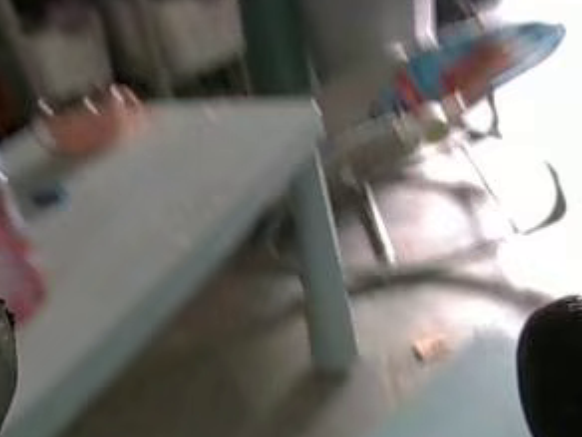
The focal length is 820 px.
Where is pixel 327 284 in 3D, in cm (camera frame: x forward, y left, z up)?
(121.7, -5.3, -10.0)

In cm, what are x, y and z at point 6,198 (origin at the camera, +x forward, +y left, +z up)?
(73.7, 26.3, 1.8)

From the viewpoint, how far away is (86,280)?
81.6 cm

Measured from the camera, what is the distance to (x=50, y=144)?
115.2 cm

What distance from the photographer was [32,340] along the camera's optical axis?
0.73 meters

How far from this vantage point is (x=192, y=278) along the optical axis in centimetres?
83.3

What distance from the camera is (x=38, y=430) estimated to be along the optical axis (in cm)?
65.3

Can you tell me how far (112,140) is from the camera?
1.14 m

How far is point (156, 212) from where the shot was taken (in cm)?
92.0

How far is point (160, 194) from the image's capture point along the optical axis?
0.96 metres

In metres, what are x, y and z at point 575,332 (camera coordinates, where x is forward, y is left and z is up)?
(0.090, -0.031, -0.013)

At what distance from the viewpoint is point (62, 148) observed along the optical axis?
1.14 meters
